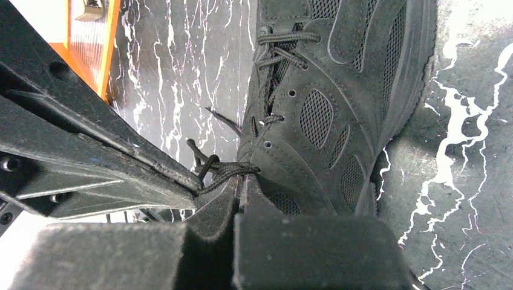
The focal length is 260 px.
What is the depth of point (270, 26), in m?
0.149
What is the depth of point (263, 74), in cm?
15.1
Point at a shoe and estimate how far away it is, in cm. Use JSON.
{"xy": [344, 51], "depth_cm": 13.3}
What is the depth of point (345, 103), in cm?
13.9
